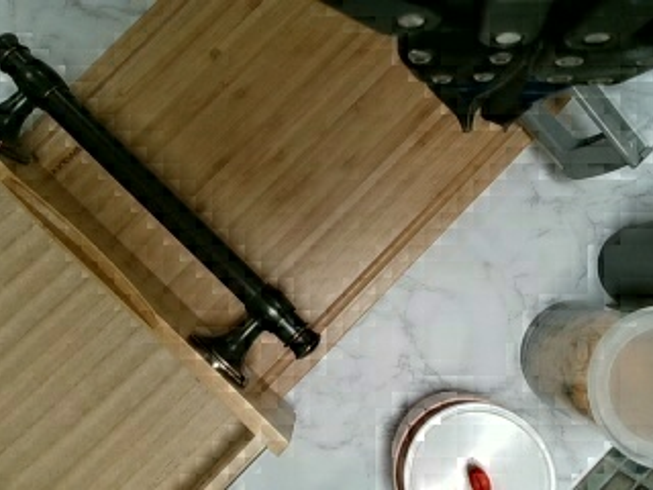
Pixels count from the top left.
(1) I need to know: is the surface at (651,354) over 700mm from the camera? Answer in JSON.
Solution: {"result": false}
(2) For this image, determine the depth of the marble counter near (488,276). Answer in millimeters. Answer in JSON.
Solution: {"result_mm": 527}
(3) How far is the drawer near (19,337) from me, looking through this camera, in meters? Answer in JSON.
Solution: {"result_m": 0.502}
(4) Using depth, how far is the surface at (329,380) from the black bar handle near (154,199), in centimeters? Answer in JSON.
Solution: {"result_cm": 20.4}
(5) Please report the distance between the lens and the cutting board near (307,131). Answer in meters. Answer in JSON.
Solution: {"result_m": 0.516}
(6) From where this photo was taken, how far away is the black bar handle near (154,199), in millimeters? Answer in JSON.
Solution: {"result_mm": 452}
